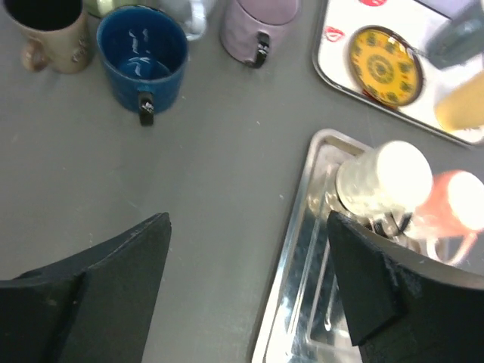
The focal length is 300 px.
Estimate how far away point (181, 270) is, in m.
0.34
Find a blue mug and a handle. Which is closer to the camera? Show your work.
Blue mug: at (141, 43), depth ≈ 33.8 cm
Handle: at (34, 60), depth ≈ 28.2 cm
Depths: 28.2 < 33.8
Closer: handle
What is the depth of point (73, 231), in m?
0.31
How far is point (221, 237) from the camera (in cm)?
35.7
